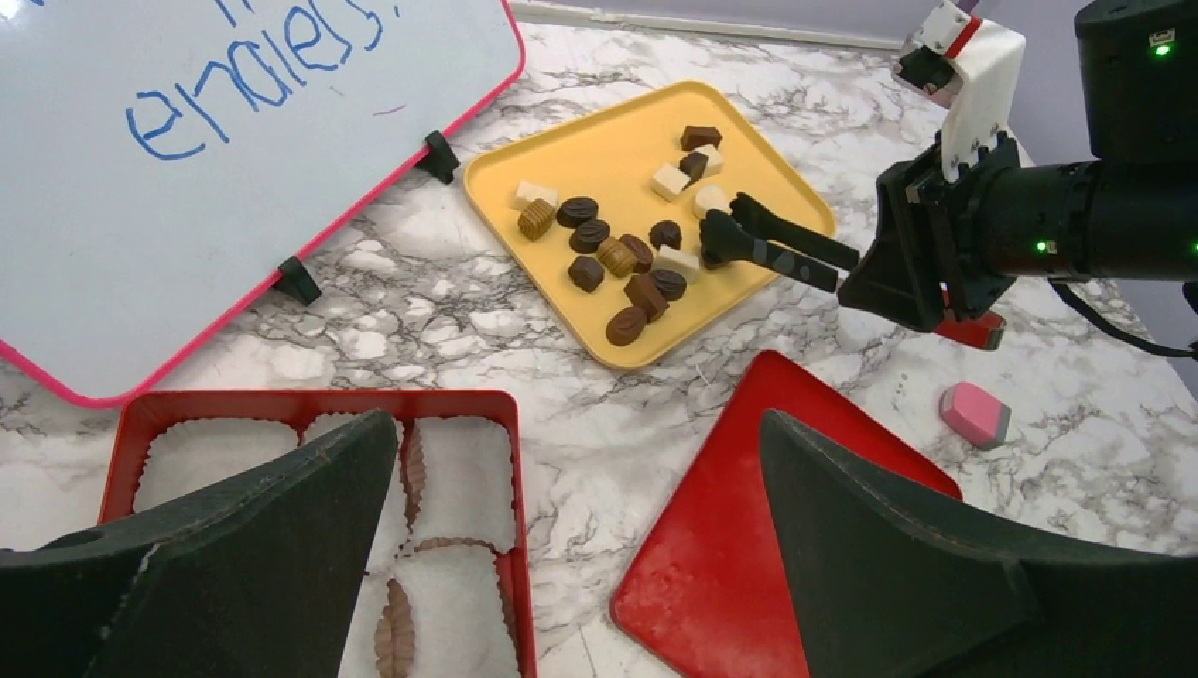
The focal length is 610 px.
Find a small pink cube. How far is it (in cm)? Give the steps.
Pixel: (975, 413)
Edges: (946, 393), (1005, 436)
Size in pixels = sqrt((1005 - 946)^2 + (436 - 393)^2) = 73 px
Actual size: about 5.9 cm
Depth = focal length * actual size / size in pixels = 610 * 5.9 / 73 = 49.3 cm
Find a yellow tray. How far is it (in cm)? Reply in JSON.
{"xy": [596, 156], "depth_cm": 55.1}
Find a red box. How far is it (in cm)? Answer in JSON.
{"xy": [164, 408], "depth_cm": 32.4}
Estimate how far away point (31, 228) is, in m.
0.295
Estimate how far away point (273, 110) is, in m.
0.375
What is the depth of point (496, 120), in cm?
54.0
